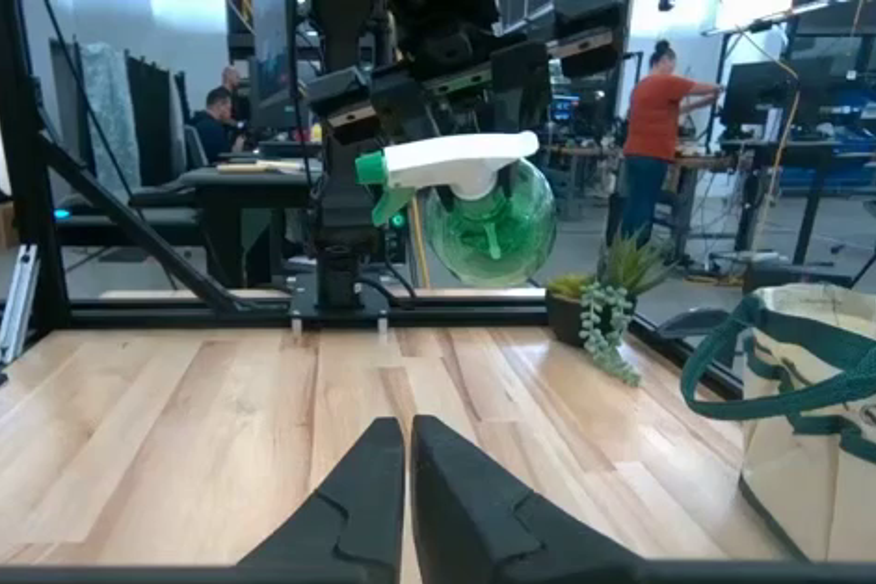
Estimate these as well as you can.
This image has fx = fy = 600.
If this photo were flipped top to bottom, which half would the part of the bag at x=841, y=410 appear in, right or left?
right
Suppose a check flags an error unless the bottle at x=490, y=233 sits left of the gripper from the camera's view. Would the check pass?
no
